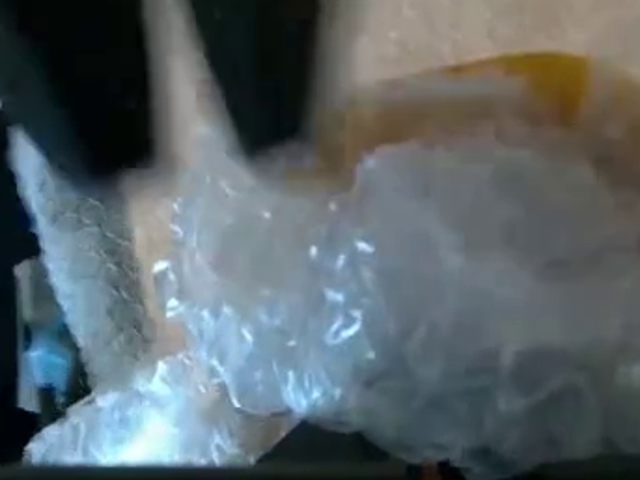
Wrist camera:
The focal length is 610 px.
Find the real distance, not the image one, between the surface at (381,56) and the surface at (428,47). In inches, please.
0.6
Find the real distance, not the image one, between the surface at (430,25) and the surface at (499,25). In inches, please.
0.8
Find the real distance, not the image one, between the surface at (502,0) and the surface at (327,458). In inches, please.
5.5
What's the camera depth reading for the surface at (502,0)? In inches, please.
6.2
